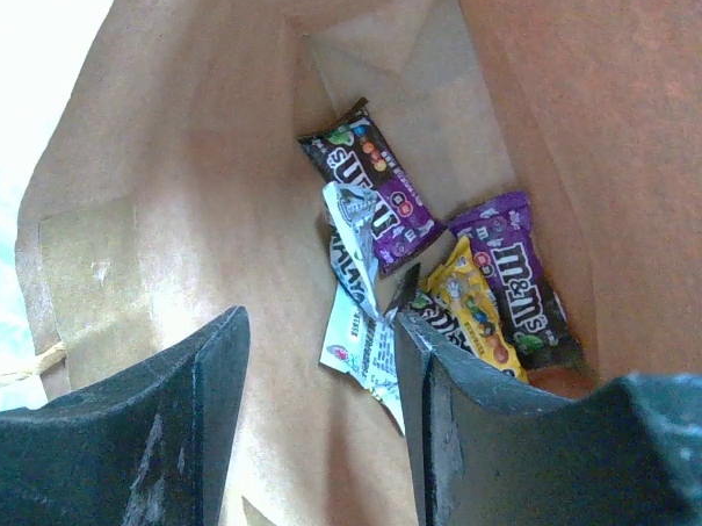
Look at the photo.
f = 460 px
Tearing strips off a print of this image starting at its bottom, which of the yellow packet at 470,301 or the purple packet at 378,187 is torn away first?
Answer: The yellow packet
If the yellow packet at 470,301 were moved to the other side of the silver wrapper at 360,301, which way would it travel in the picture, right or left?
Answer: Left
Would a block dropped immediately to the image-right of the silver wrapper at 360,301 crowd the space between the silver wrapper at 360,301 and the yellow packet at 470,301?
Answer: Yes
